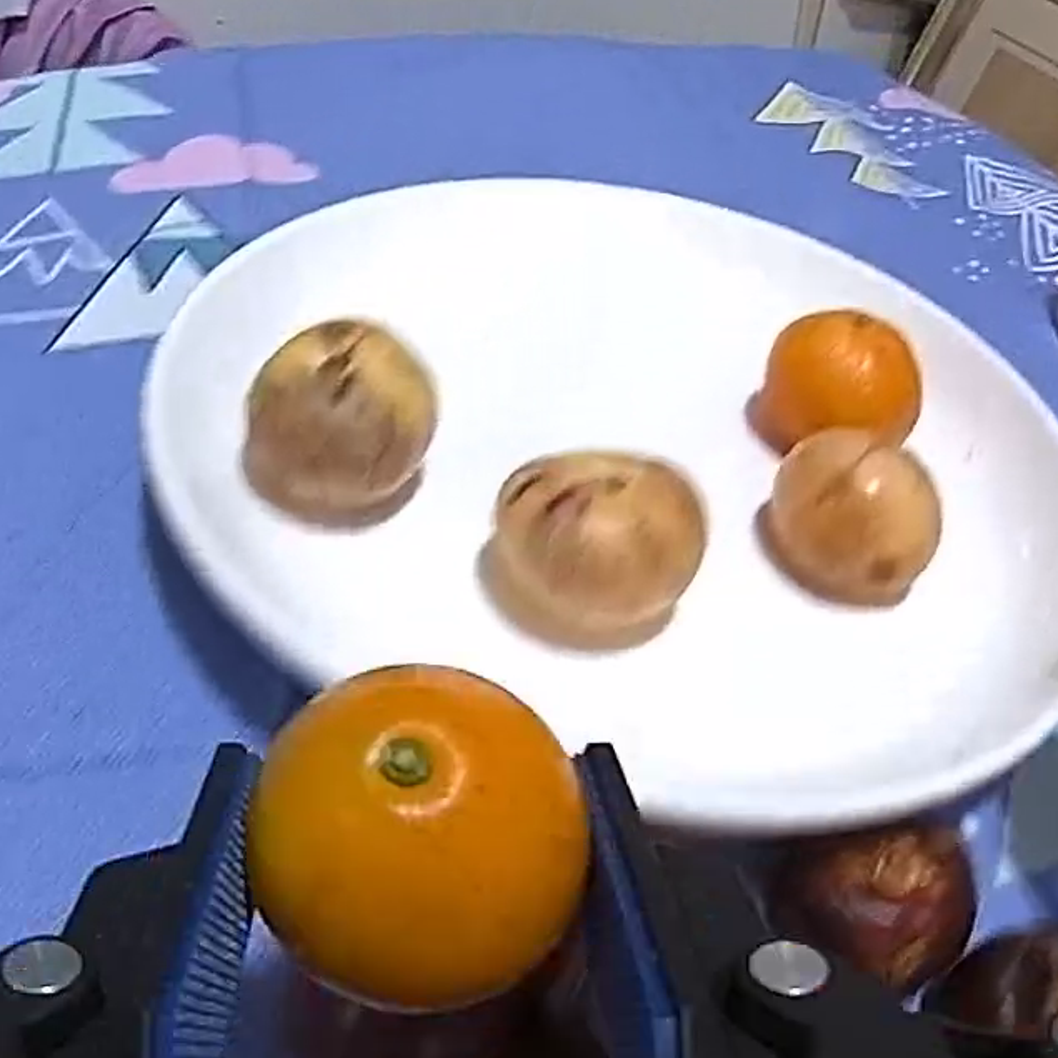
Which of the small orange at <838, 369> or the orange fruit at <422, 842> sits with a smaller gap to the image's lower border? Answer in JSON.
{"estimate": "the orange fruit"}
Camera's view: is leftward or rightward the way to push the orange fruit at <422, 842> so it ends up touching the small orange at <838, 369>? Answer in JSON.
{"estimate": "rightward"}
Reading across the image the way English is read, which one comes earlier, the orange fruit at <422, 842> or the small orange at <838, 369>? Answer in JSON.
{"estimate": "the orange fruit"}
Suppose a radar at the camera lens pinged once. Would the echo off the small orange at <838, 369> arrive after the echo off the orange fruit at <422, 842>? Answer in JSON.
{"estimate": "yes"}
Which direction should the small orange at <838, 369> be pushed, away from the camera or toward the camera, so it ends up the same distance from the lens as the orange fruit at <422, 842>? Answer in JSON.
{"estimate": "toward the camera"}
